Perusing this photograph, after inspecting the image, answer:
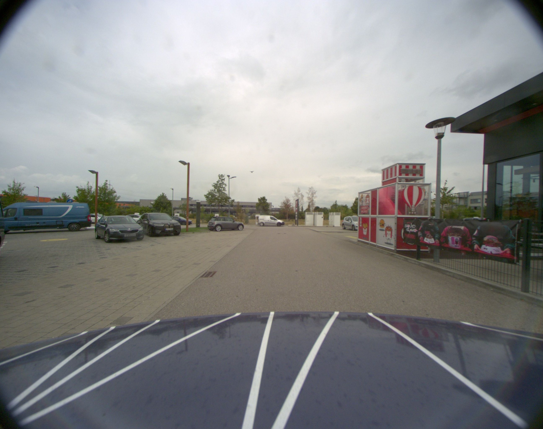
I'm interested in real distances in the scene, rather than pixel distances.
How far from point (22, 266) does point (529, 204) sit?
131ft

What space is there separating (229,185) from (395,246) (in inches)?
751

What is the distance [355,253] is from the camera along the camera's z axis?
26.0 feet

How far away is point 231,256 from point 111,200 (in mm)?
21545

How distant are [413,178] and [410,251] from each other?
371 cm

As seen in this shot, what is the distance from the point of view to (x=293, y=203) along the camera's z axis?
163 ft

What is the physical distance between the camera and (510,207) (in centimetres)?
2271

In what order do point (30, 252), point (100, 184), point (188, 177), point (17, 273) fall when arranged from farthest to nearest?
point (100, 184) > point (188, 177) > point (30, 252) > point (17, 273)

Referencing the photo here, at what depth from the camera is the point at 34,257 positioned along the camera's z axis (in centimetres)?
739

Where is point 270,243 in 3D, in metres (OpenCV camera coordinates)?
(-0.12, 1.59, 11.23)

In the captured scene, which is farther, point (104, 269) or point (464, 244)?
point (104, 269)

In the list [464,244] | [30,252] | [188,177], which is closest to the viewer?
[464,244]

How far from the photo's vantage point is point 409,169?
856 centimetres

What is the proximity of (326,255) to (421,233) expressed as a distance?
322cm

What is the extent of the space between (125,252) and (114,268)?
111 inches

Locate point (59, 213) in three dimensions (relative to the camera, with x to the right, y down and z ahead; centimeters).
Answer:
(-1777, -25, 1590)

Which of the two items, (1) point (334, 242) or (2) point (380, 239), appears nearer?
(2) point (380, 239)

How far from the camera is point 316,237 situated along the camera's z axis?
558 inches

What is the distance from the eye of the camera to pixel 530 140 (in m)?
8.28

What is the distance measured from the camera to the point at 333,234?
16.2 meters

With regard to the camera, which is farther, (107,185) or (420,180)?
(107,185)

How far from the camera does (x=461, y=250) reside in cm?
440

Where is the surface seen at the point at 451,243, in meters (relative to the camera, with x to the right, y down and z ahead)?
(4.33, 0.64, 4.61)
